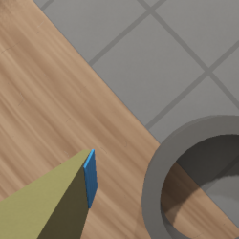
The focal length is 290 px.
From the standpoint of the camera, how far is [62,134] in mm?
183

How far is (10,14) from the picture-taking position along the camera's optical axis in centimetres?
18.7

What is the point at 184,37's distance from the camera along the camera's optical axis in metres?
0.171

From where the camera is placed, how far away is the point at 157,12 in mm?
173

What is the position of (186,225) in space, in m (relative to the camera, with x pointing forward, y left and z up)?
(0.175, -0.042, -0.069)

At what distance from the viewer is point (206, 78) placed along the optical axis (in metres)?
0.170

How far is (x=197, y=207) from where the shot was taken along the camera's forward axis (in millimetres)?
173

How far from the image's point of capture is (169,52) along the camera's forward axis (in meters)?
0.172

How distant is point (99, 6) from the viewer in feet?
0.582

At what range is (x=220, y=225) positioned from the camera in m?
0.172
